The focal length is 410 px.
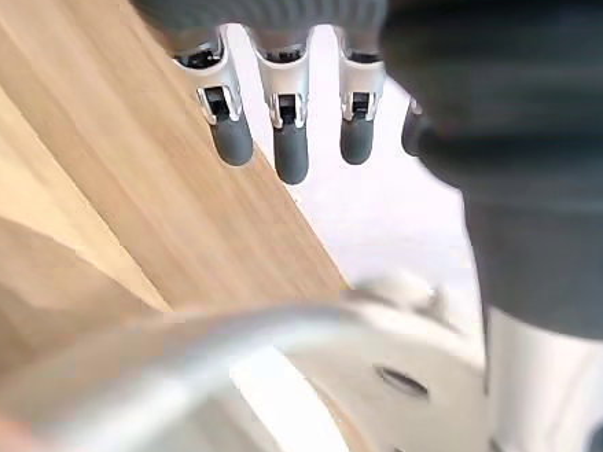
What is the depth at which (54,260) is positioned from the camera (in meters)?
0.115

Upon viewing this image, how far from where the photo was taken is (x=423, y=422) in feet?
0.342

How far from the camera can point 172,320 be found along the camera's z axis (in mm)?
125

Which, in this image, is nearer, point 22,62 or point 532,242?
point 532,242

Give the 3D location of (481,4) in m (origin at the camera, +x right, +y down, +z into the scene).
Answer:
(0.019, -0.023, 0.043)

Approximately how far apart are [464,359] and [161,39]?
0.090 meters

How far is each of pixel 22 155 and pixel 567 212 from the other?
0.446ft

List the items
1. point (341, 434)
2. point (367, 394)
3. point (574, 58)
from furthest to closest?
point (341, 434) → point (367, 394) → point (574, 58)

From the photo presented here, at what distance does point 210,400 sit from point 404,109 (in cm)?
16.5

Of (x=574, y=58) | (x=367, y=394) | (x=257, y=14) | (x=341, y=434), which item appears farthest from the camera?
(x=341, y=434)

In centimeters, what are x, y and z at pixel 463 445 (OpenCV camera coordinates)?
(3.9, 5.3, 9.9)

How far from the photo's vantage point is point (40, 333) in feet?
0.339

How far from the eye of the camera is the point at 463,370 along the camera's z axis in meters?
0.088

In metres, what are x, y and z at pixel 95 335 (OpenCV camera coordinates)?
(-0.056, 0.030, 0.114)

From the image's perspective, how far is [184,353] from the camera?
4.07 inches

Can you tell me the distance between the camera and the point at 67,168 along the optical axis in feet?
0.430

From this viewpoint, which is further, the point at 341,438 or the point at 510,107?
the point at 341,438

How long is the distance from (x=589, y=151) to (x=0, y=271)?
0.120 metres

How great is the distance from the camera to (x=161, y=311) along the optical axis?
0.138 m

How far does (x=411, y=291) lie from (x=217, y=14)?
0.242ft

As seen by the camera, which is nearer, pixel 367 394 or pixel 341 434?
pixel 367 394

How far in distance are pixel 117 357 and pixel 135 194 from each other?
0.181 feet

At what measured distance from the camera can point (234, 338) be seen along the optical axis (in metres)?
0.105
